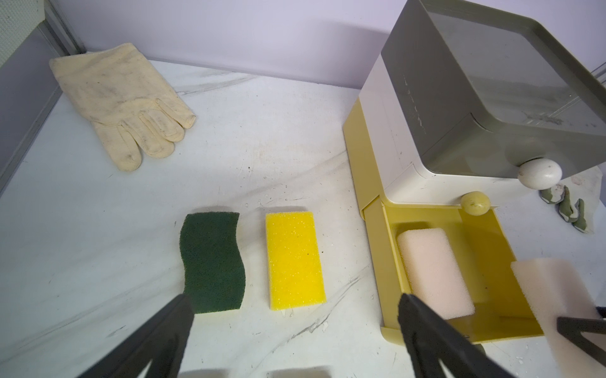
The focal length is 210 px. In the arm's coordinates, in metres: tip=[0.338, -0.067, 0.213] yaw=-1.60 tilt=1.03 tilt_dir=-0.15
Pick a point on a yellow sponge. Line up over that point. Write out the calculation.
Yellow sponge: pixel (295, 258)
Going straight down, the gripper lands at: (266, 318)
Offset right in the image ≈ 0.032 m
Offset up in the image ≈ 0.063 m
Image right, in the arm's axes = (cos(yaw), sin(yaw)) = (cos(-1.60), sin(-1.60)) = (-0.029, -1.000)
Image up, in the arm's axes = (-sin(yaw), cos(yaw)) = (1.000, -0.029)
Move = offset right × image right + offset up × image up = 0.032 × (-0.029, -1.000) + 0.063 × (1.000, -0.029) = (0.062, -0.034) m
New position = tip + move = (0.338, -0.067) + (0.062, -0.034) = (0.400, -0.101) m
Length of the move = √(0.062² + (-0.034)²) = 0.071 m
Lined up before moving (within 0.02 m)? 0.071 ≥ 0.02, so no
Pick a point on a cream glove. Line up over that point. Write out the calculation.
Cream glove: pixel (121, 98)
Going straight down, the gripper lands at: (266, 318)
Offset right in the image ≈ -0.258 m
Offset up in the image ≈ 0.292 m
Image right, in the arm's axes = (cos(yaw), sin(yaw)) = (cos(-1.60), sin(-1.60)) = (-0.029, -1.000)
Image up, in the arm's axes = (-sin(yaw), cos(yaw)) = (1.000, -0.029)
Move = offset right × image right + offset up × image up = -0.258 × (-0.029, -1.000) + 0.292 × (1.000, -0.029) = (0.299, 0.250) m
New position = tip + move = (0.338, -0.067) + (0.299, 0.250) = (0.637, 0.183) m
Length of the move = √(0.299² + 0.250²) = 0.390 m
Lined up before moving (within 0.02 m)? 0.390 ≥ 0.02, so no
